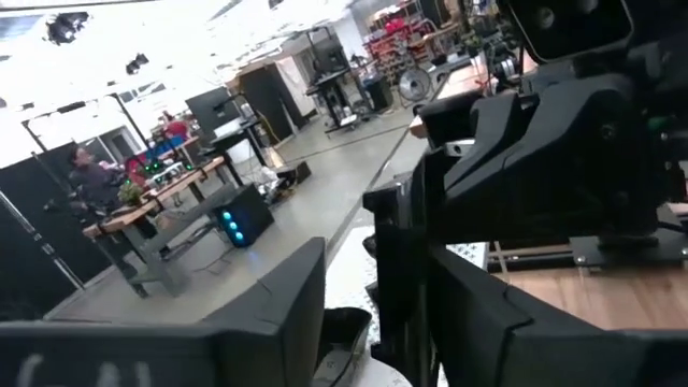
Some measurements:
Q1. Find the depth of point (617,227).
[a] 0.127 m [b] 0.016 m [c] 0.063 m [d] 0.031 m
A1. [a]

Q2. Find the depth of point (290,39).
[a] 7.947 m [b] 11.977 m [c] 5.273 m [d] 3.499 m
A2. [c]

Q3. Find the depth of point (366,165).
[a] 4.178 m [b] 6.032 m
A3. [a]

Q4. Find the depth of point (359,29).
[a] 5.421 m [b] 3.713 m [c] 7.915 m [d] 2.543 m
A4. [a]

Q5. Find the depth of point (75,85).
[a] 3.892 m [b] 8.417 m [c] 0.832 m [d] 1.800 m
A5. [a]

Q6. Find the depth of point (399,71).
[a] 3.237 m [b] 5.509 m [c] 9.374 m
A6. [b]

